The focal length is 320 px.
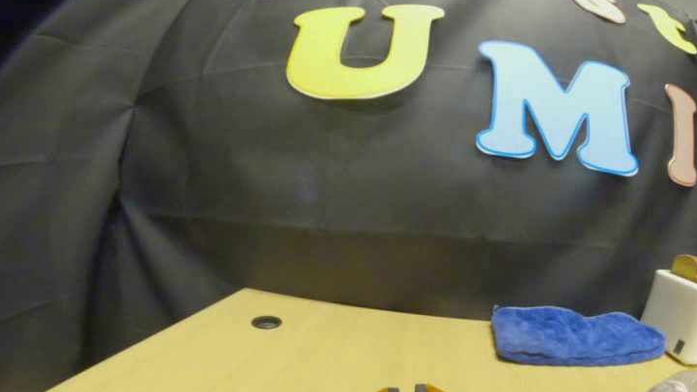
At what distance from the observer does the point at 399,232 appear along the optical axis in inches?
23.06

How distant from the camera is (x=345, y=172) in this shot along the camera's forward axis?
2.031ft

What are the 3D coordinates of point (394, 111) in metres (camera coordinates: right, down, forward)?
(0.086, -0.198, 0.611)

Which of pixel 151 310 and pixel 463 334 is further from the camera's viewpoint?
pixel 151 310

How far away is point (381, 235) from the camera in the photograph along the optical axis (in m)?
0.59

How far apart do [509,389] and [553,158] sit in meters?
0.49

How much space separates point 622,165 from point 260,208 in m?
0.78

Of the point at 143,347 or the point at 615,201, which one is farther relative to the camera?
the point at 615,201

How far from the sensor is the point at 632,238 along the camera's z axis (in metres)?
0.46

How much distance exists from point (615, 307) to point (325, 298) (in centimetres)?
67.1

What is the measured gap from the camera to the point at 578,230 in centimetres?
49.9

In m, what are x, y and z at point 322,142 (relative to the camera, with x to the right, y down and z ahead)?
(-0.056, -0.124, 0.631)

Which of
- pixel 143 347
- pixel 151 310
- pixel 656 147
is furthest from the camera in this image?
pixel 151 310

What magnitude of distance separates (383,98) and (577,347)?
25.48 inches

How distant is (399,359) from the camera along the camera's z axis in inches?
15.57

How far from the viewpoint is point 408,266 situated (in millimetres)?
584

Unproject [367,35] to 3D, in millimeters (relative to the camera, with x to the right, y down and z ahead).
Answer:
(22, -420, 625)

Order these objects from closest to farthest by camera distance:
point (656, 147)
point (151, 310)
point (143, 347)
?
point (143, 347) < point (656, 147) < point (151, 310)

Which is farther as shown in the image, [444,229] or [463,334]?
[444,229]

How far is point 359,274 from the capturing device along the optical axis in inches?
24.09

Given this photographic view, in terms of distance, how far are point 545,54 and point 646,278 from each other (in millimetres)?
635

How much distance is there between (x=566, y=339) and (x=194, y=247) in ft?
2.71

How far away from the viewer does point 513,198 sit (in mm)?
538
